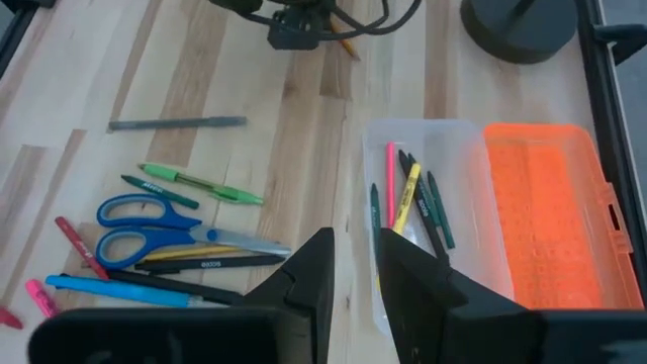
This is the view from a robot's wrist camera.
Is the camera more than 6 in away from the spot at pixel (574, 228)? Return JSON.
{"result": true}
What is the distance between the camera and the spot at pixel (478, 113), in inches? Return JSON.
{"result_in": 16.2}
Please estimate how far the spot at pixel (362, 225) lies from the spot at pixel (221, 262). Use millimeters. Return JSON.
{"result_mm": 148}
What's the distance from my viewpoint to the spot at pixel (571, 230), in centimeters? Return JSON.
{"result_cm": 36.6}
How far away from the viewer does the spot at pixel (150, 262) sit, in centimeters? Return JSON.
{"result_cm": 31.9}
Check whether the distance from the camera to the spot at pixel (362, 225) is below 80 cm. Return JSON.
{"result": true}
